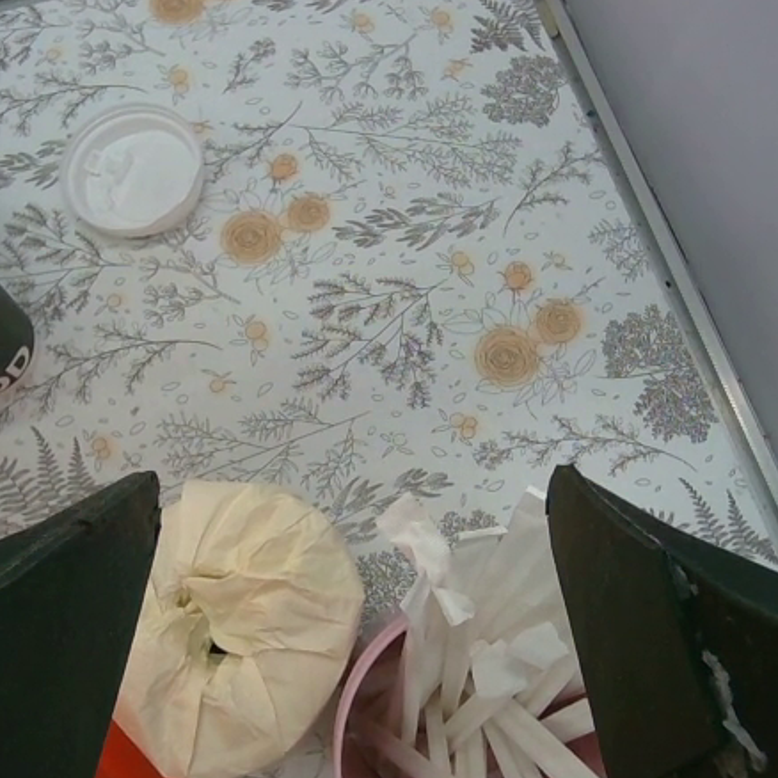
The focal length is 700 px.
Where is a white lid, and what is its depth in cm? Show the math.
Pixel: (135, 162)
Edge pixels: (61, 171), (203, 171)
Size in the image = 203 - 61 = 142 px
Physical size ~ 9.5 cm
Depth = focal length * physical size / size in the image = 700 * 9.5 / 142 = 46.8 cm
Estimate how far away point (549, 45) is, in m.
0.498
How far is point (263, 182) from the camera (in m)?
0.467
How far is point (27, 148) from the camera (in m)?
0.475
